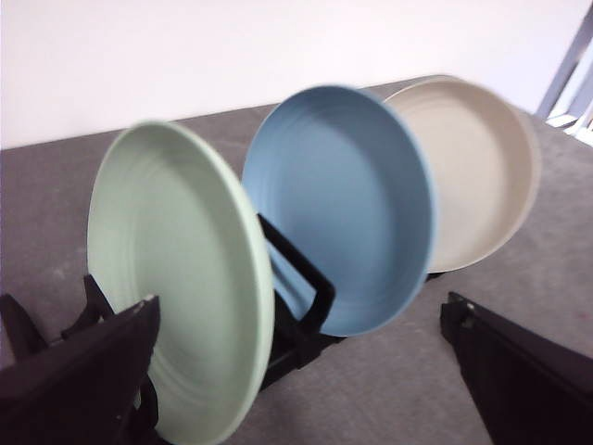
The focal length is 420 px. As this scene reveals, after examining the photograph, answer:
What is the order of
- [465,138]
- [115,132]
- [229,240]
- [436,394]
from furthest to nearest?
[115,132] → [465,138] → [229,240] → [436,394]

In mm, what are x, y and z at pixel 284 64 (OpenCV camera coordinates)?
(-31, -265, 703)

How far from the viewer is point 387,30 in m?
0.79

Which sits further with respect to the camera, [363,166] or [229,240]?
[363,166]

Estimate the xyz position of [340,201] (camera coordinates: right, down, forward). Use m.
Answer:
(0.032, -0.018, 0.358)

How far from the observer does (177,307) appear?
29.2 centimetres

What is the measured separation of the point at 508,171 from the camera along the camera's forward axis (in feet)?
1.35

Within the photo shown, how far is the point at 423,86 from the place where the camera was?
460 millimetres

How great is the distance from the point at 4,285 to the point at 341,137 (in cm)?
32.4

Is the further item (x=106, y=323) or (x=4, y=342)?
(x=4, y=342)

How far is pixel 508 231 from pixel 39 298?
425mm

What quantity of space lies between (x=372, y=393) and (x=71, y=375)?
0.31 meters

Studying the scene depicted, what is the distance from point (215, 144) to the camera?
2.010 ft

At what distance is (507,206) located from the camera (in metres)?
0.41

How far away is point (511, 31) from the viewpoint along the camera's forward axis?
1.06 metres

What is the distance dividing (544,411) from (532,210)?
62.1cm

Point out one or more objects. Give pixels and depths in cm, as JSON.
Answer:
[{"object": "rack", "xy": [304, 322], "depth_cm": 35.3}, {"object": "green plate", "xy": [177, 269], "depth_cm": 28.9}]

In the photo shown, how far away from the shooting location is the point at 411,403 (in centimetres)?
8.8
